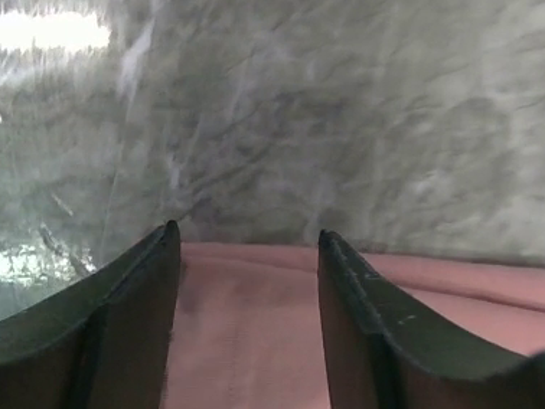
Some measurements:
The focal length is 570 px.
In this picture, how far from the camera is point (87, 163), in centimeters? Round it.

~16 centimeters.

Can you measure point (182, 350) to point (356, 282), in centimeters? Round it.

~10 centimeters.

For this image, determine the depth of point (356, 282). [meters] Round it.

~0.10 meters.

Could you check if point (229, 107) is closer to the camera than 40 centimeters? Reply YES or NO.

YES.

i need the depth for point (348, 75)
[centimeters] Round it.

~17 centimeters.

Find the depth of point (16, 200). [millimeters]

~159 millimeters.

